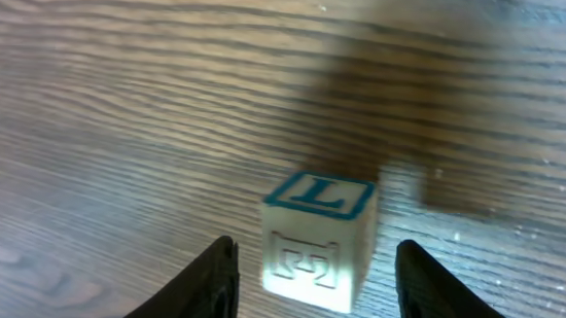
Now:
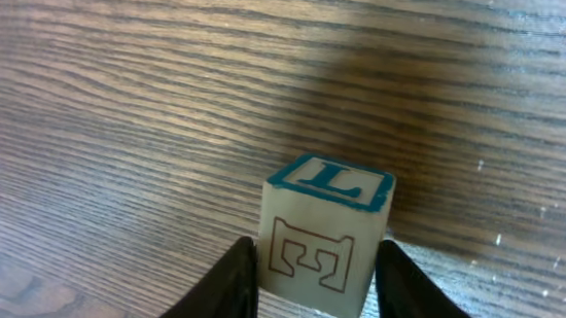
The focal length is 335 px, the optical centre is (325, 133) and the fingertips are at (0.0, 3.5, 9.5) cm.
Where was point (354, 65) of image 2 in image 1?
[327, 88]
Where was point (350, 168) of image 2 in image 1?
[337, 181]
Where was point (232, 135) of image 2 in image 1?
[228, 148]
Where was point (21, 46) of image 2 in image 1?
[45, 73]
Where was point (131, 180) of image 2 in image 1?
[144, 188]
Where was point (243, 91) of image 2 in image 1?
[236, 110]
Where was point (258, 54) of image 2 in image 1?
[247, 78]
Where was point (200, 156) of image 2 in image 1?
[201, 167]
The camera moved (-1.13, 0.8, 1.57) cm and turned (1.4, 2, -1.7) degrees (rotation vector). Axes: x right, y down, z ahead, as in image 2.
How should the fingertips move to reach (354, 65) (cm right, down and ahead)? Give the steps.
In image 1: (327, 88)
Lens distortion: small
With the camera's turn undone = (327, 88) rotated by (-1.4, -2, 1.7) degrees = (317, 96)
Disparity in x = 317 - 354 = -37 px
Pixels from centre = 317 - 325 = -8 px
Depth = (focal length * move right - pixels from centre * move ahead) / disparity = (335 * (-1.13) - (-8) * 1.57) / (-37) = (-378.55 - (-12.56)) / (-37) = -365.99 / (-37) = 9.9 cm
Right of the camera = (x - centre x) * depth / focal length = (354 - 325) * 9.9 / 335 = 0.9 cm
Down from the camera = (y - centre y) * depth / focal length = (65 - 133) * 9.9 / 335 = -2.0 cm
Offset = (right, down, depth) - fingertips = (0.9, -2.0, 9.9) - (0.0, 3.5, 9.5) = (0.9, -5.5, 0.4) cm
Between the fingers? no
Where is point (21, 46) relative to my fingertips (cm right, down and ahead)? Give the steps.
In image 1: (45, 73)
Lens distortion: small
With the camera's turn undone = (45, 73) rotated by (-1.4, -2, 1.7) degrees = (28, 71)
Disparity in y = 71 - 46 = 25 px
Pixels from centre = 71 - 133 = -62 px
Depth = (focal length * move down - pixels from centre * move ahead) / disparity = (335 * 0.8 - (-62) * 1.57) / 25 = (268 - (-97.34)) / 25 = 365.34 / 25 = 14.6 cm
Right of the camera ≈ -13.4 cm
Down from the camera ≈ -3.8 cm
Offset = (right, down, depth) - fingertips = (-13.4, -3.8, 14.6) - (0.0, 3.5, 9.5) = (-13.4, -7.3, 5.1) cm
Between the fingers? no
